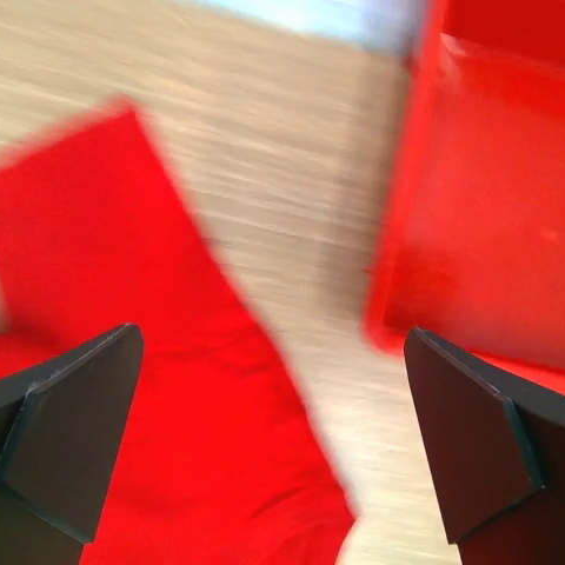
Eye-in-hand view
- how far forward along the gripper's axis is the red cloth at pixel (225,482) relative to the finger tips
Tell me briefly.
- Around 0.025 m to go.
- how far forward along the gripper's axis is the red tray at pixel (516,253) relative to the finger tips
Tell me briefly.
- Around 0.179 m to go.
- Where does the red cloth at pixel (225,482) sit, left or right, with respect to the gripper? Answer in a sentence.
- It's left for the red cloth at pixel (225,482).
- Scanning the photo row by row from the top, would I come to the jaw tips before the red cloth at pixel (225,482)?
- Yes.
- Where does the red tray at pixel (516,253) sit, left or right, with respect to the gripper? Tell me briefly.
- Confirmed: right.
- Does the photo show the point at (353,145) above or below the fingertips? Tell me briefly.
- In the photo, the point at (353,145) is above the fingertips.
